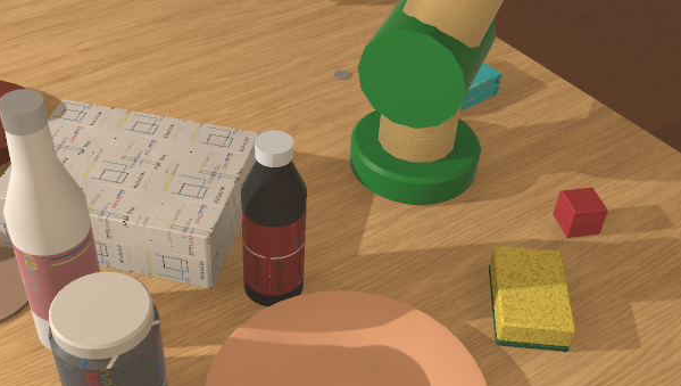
Prompt: How far is the bottle located at (273,222) from where the picture was taken (inches)?
Response: 26 inches

Prompt: What's the depth to the spot at (443,133) (inches)?
Response: 33 inches

Prompt: Which one is more distant from the lens: the spot at (583,141) or the box located at (150,188)?
Response: The spot at (583,141)

